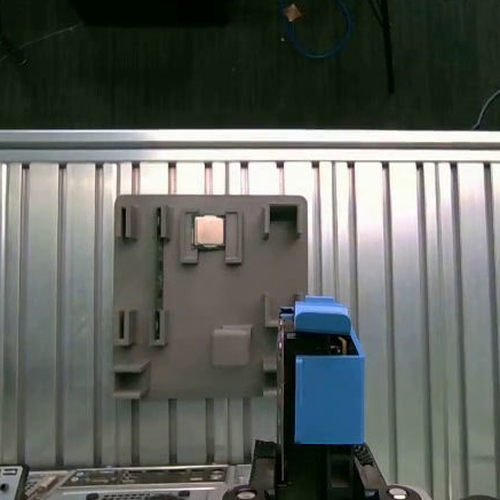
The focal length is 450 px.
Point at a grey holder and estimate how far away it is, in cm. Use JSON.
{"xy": [209, 267], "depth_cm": 48.4}
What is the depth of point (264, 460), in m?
0.133
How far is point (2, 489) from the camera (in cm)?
34.1
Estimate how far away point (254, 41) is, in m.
1.353
